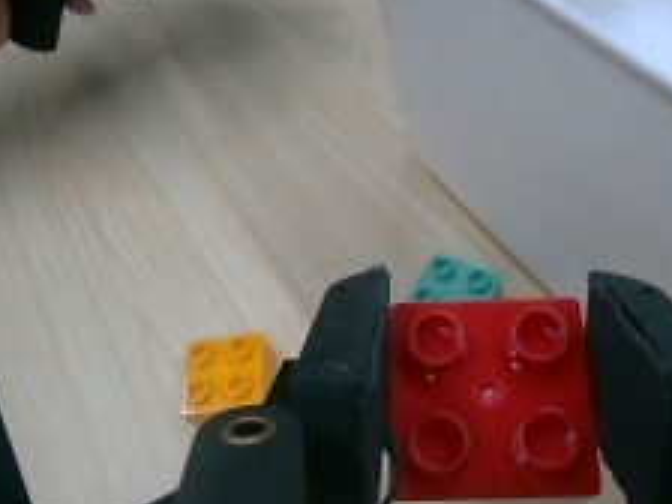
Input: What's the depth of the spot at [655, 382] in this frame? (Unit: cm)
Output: Roughly 7 cm.
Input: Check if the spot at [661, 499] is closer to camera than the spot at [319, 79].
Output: Yes
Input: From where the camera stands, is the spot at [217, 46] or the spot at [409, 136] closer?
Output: The spot at [409, 136] is closest.
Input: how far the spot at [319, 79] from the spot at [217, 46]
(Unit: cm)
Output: I'd say 8 cm.
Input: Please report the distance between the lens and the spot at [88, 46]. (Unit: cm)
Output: Looks like 44 cm.
